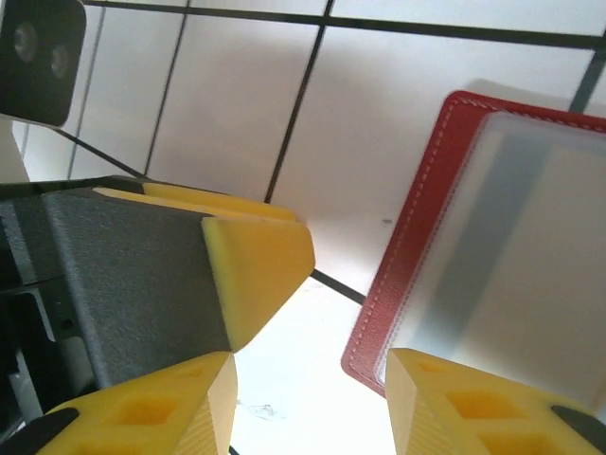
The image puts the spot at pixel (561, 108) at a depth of 108 millimetres.
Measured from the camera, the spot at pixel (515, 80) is 115 millimetres away.
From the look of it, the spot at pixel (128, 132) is 242 millimetres from the camera.
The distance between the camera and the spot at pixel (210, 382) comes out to 74 millimetres.
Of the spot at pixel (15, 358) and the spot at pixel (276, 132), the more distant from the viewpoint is the spot at pixel (276, 132).
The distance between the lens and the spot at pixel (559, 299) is 100 millimetres.
